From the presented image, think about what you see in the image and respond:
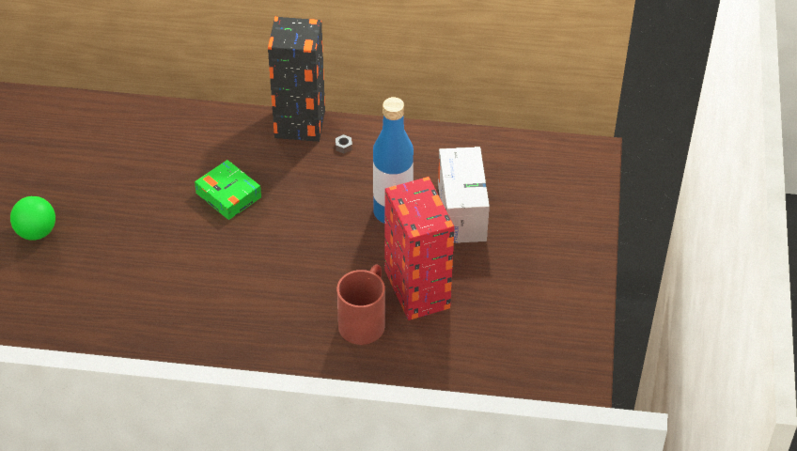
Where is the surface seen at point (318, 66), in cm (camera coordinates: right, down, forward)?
(-12.4, -24.7, 246.2)

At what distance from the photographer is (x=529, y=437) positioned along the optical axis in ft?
5.29

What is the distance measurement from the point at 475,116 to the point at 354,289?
2.575 feet

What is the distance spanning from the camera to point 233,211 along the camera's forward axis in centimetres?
244.8

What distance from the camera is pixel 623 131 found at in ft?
12.09

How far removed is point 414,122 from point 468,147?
177 millimetres

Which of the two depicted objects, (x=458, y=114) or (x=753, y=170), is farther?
(x=458, y=114)

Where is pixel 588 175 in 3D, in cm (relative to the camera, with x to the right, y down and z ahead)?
(30.2, -8.0, 251.9)

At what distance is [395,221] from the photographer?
2241 mm

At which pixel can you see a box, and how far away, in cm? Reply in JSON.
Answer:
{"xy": [227, 189], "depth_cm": 245.6}

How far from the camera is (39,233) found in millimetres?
2389

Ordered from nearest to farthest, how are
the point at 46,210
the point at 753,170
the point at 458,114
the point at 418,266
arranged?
the point at 753,170, the point at 418,266, the point at 46,210, the point at 458,114

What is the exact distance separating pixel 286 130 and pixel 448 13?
0.44m

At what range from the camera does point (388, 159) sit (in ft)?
7.68

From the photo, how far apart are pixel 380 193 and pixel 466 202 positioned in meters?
0.13

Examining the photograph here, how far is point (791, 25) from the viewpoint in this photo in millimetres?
3190

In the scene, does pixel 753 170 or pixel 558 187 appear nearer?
pixel 753 170

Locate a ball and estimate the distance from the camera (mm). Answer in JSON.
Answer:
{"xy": [32, 218], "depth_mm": 2375}

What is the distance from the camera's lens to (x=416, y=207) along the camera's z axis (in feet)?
7.30
